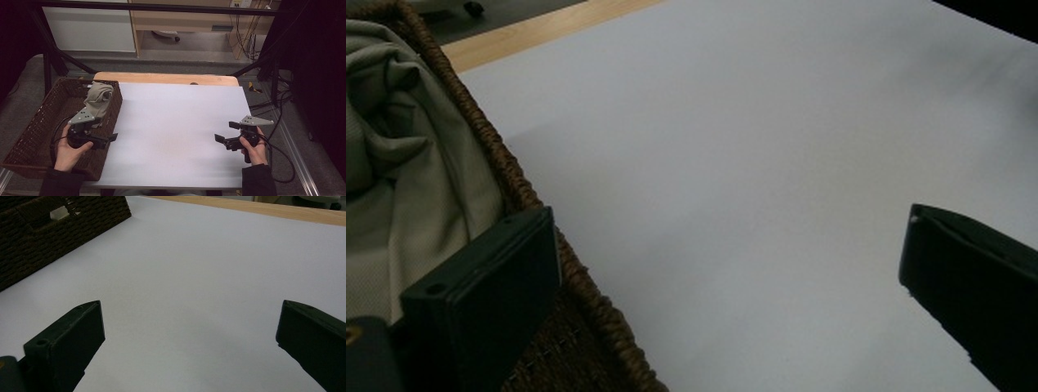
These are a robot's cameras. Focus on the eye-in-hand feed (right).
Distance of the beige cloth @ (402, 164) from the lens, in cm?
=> 19.0 centimeters.
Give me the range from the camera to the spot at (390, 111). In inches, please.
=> 7.6 inches.
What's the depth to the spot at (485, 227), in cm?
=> 20.3 centimeters.
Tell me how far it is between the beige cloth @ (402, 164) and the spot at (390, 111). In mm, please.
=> 30 millimeters.
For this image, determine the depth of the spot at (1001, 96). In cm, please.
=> 38.5 centimeters.
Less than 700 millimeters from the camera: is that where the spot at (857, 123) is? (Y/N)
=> Y.
